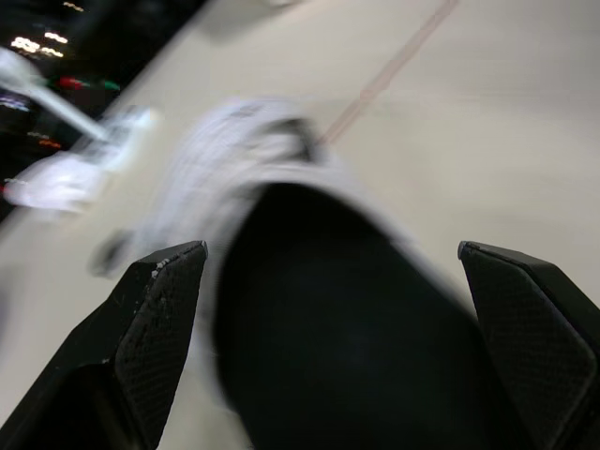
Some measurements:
estimated 3D distance, pixel x=581, y=323 to pixel x=576, y=303 (mm): 5
pixel x=435, y=24 minus pixel x=554, y=316 depth (mm): 124
which farther pixel x=378, y=115 vs pixel x=574, y=306: pixel x=378, y=115
pixel x=581, y=323 z distance from camera (mm): 59
sensor-to-pixel x=576, y=303 distance (mm): 63
